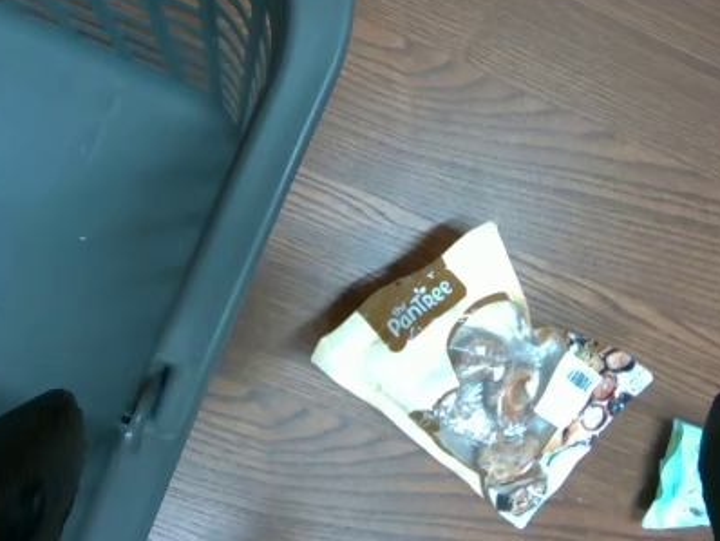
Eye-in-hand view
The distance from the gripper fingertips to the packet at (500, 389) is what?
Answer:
34.2 centimetres
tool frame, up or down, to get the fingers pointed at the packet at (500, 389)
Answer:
down
